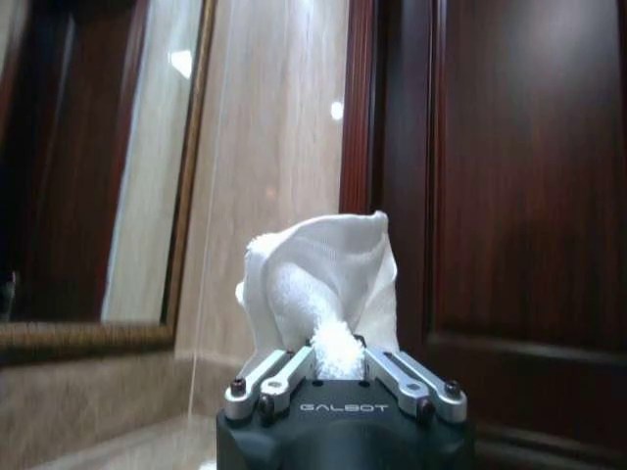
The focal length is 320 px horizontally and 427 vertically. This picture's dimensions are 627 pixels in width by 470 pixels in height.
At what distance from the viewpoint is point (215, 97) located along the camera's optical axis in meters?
0.960

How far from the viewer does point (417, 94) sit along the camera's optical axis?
84.8cm

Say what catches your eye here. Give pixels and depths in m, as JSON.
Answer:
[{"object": "towel", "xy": [324, 289], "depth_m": 0.210}]

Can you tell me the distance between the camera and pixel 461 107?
80.5 cm

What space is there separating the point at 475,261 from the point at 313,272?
642 millimetres

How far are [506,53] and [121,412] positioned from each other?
3.464 feet

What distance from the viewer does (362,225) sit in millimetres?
228

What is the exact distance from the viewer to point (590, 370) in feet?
2.079

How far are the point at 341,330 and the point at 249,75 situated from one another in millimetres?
889

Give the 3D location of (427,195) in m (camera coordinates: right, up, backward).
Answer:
(0.273, 0.081, -0.802)

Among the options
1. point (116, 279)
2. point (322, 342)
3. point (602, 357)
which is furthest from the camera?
point (116, 279)

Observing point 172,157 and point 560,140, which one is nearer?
point 560,140

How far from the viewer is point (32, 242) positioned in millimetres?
1024

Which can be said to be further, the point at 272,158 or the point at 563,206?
the point at 272,158

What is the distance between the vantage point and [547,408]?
646 mm

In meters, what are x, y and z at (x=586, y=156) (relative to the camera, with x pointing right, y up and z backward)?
(0.588, 0.135, -0.701)

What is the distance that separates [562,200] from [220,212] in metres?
0.831

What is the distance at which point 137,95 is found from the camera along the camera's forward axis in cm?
106.7
